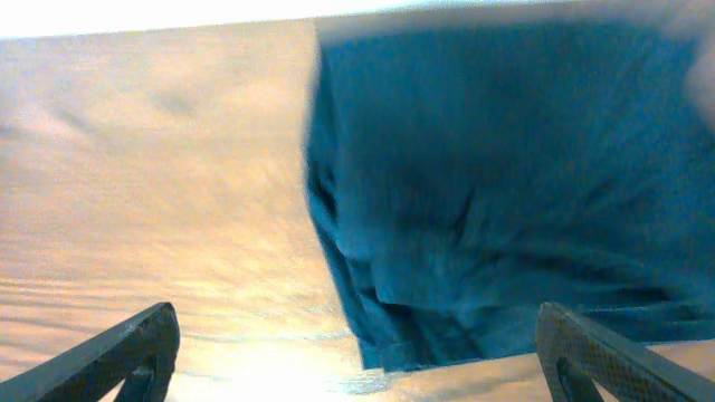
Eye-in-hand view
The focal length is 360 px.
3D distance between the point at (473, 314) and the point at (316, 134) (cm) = 16.9
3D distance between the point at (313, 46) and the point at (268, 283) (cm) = 21.4
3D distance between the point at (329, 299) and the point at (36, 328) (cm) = 22.8
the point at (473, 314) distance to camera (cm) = 23.5
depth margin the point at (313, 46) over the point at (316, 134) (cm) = 5.4
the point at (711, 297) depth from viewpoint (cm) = 22.7
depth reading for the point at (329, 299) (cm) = 26.4
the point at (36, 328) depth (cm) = 27.6
